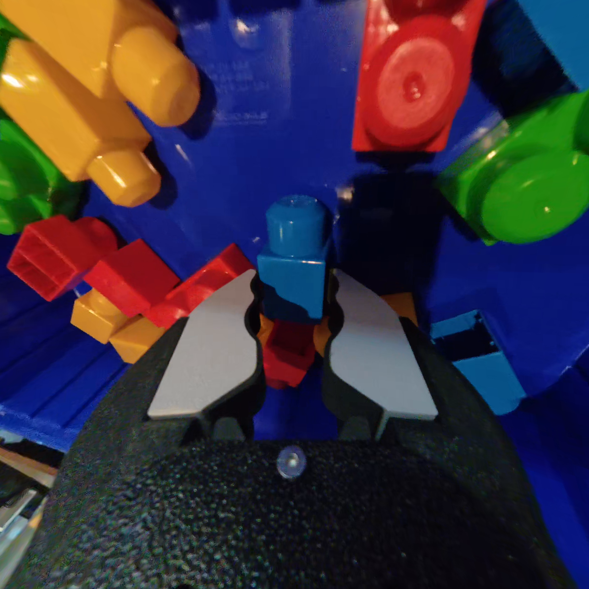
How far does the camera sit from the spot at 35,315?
about 20.6 centimeters

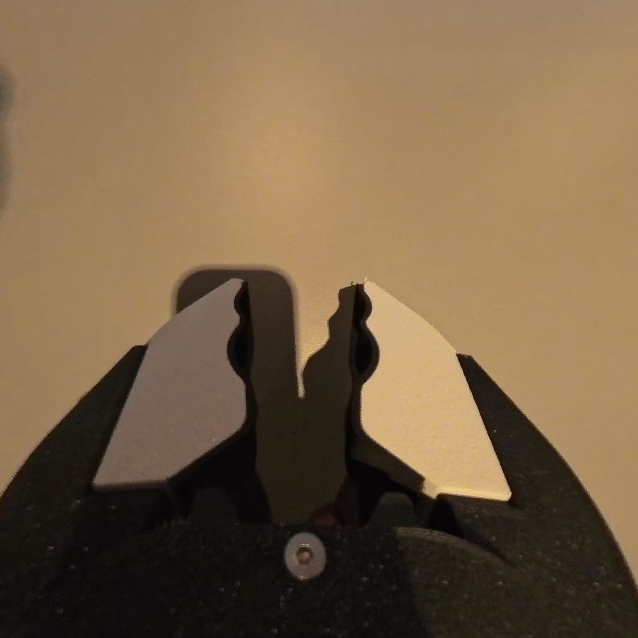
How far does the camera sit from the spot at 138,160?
about 15.2 centimeters

